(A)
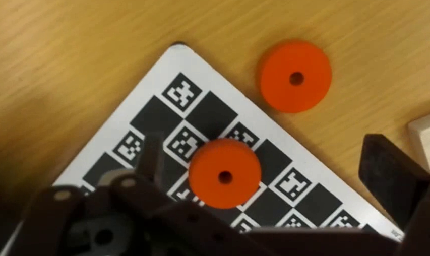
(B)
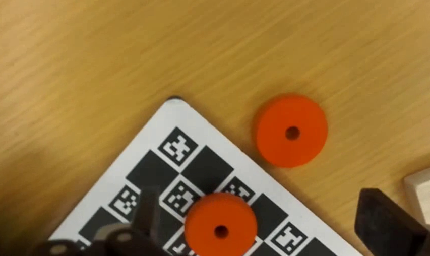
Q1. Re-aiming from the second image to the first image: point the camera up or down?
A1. down

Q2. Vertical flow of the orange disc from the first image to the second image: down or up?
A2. down

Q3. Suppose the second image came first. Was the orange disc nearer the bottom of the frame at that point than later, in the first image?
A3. yes

